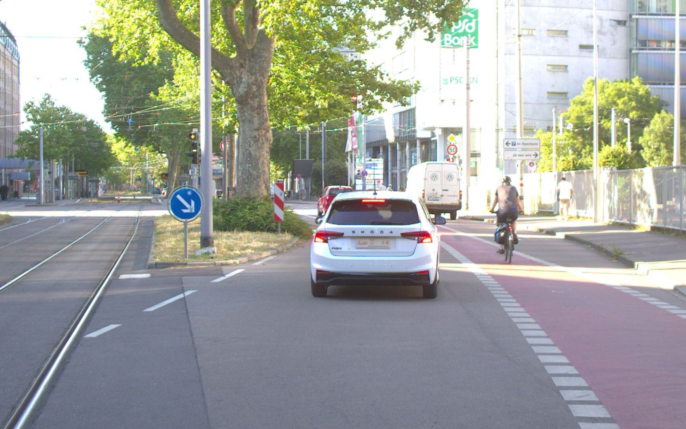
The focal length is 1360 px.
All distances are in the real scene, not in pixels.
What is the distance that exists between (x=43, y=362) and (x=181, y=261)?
13020 millimetres

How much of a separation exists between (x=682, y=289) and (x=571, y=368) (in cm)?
1017

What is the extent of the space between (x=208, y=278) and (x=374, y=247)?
16.2 feet

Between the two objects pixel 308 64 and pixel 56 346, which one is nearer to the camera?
pixel 56 346

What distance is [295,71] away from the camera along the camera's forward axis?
44.0 metres

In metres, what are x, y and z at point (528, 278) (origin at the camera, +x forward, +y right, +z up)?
(22.94, 3.12, -1.07)

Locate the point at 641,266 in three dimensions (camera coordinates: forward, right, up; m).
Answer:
(27.80, 6.09, -1.05)

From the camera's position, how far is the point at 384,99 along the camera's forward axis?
4924 cm

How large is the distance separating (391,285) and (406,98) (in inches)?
1198

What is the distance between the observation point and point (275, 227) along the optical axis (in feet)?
119

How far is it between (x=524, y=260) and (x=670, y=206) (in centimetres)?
1530

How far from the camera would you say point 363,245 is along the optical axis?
1747 centimetres

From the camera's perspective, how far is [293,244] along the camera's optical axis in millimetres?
31260

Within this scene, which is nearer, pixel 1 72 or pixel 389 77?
pixel 389 77

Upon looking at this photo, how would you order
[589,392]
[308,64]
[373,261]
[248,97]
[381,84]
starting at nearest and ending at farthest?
[589,392] < [373,261] < [248,97] < [308,64] < [381,84]

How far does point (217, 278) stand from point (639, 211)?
89.8ft

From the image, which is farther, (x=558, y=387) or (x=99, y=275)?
(x=99, y=275)

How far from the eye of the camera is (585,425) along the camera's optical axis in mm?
8777

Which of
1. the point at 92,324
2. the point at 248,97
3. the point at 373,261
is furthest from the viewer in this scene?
the point at 248,97

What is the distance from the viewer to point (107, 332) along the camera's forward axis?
46.2 feet

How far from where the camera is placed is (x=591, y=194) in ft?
187

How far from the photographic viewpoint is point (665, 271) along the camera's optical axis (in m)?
24.7

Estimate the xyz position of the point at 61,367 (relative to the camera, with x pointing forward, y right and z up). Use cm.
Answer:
(1168, -243, -131)
